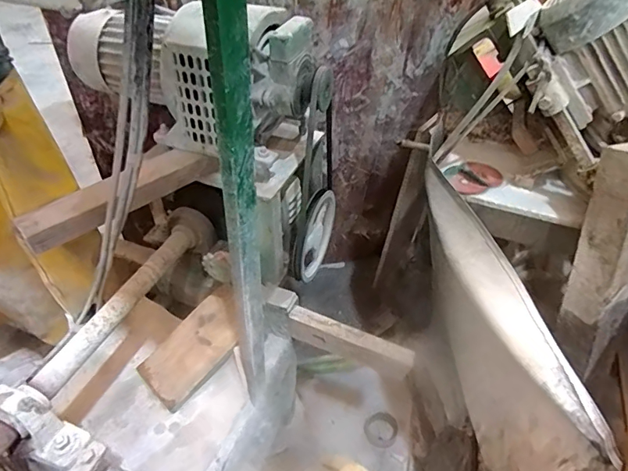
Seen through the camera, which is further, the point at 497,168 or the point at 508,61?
the point at 497,168

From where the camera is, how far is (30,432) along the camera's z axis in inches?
22.97

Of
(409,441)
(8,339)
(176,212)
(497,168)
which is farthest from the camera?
(8,339)

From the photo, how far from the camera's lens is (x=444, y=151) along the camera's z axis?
2.901 feet

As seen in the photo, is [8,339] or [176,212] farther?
[8,339]

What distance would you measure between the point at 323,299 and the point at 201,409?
777 millimetres

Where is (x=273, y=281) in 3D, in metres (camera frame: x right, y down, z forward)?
(-0.087, 0.099, 0.967)

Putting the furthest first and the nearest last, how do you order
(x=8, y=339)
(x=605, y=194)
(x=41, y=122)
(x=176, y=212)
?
(x=8, y=339), (x=176, y=212), (x=605, y=194), (x=41, y=122)

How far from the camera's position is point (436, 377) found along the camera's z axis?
1.244 meters

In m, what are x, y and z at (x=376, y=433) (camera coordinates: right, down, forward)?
(0.174, 0.549, 1.237)

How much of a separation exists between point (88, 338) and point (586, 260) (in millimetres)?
855

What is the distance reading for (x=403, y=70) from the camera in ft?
3.817

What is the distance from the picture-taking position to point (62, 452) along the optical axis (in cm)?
60.4

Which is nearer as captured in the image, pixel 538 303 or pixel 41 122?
pixel 41 122

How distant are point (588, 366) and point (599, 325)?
0.084 meters

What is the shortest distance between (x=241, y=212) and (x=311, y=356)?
0.888 meters

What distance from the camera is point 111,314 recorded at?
0.723m

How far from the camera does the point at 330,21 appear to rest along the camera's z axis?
3.370 ft

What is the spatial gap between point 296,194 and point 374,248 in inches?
31.03

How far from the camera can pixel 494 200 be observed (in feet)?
2.984

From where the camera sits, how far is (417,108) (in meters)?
1.256

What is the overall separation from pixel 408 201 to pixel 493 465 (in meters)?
0.715

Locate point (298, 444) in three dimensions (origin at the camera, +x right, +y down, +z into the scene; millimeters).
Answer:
(-42, 584, 1247)
